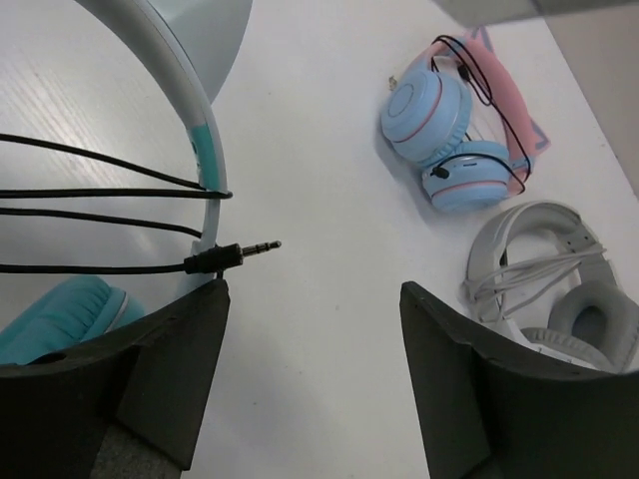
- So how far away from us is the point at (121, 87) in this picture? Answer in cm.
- about 28.8 centimetres
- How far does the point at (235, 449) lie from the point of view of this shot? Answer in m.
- about 0.290 metres
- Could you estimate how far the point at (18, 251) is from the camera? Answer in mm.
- about 249 millimetres
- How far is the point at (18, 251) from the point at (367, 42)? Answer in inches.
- about 13.7 inches
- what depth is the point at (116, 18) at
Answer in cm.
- about 11.3 centimetres
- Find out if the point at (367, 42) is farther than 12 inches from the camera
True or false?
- true
